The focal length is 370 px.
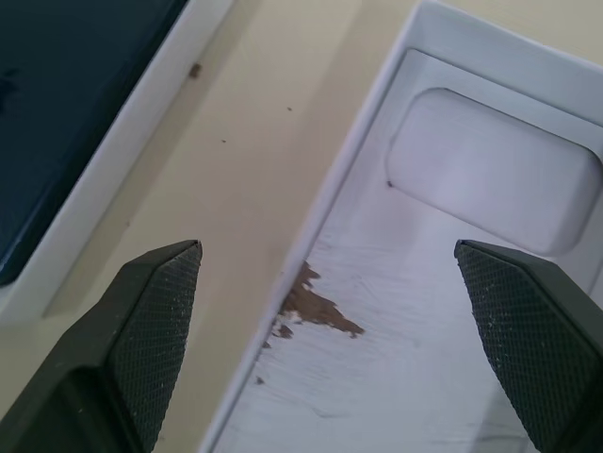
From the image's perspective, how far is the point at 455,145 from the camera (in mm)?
166

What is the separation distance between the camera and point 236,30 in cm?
17.3

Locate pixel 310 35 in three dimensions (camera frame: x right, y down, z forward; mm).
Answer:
(7, -90, 175)

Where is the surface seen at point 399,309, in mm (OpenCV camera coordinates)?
(43, 35, 155)

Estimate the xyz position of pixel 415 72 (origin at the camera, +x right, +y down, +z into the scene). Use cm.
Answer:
(5.4, -7.1, 16.9)

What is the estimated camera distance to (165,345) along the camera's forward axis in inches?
2.99

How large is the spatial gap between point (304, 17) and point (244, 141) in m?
0.07

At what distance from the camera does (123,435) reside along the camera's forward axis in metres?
0.06

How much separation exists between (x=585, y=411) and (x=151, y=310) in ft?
0.25

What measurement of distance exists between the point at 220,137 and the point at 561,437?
0.15 meters

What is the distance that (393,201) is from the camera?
0.16 metres

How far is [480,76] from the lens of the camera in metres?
0.17

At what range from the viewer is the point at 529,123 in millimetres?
165

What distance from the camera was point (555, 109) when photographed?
0.539 feet

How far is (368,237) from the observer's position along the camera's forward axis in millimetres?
159

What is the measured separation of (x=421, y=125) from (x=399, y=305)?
0.08 m

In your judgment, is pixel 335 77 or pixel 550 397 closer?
pixel 550 397

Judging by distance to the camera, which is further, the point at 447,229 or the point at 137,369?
the point at 447,229

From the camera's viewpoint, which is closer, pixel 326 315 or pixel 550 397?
pixel 550 397

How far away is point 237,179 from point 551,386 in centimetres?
13.0

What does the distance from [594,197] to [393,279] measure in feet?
0.32
